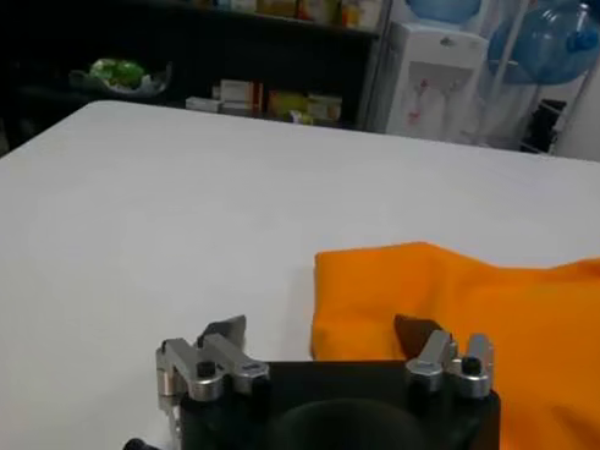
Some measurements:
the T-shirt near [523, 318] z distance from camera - 10.4 inches
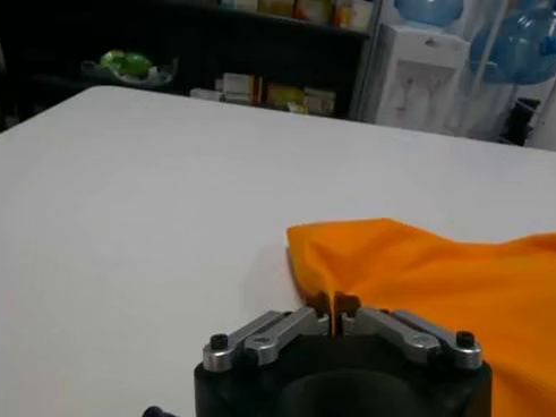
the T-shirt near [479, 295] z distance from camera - 10.0 inches
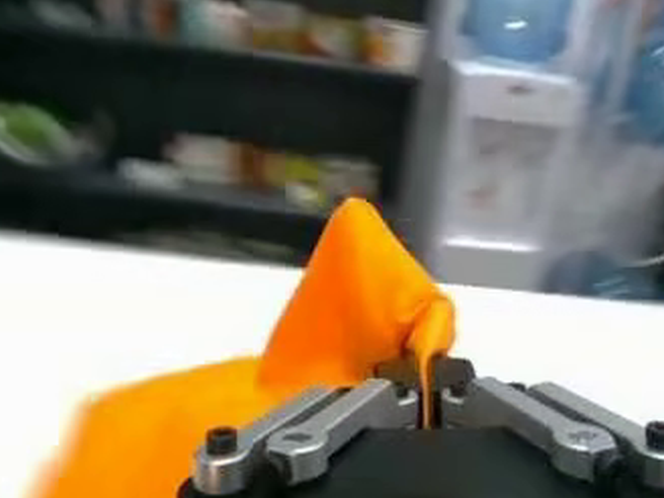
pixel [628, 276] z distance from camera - 71.1 inches
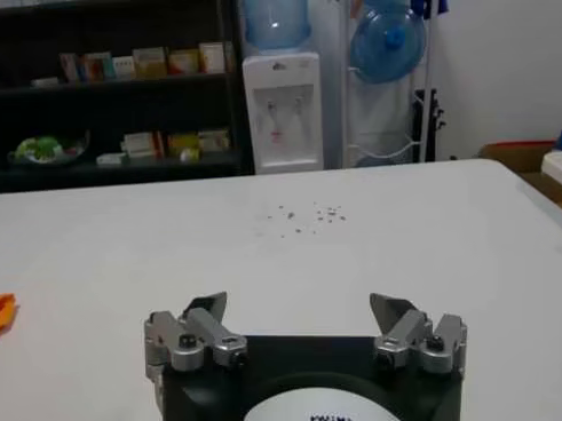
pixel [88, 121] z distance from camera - 76.0 inches
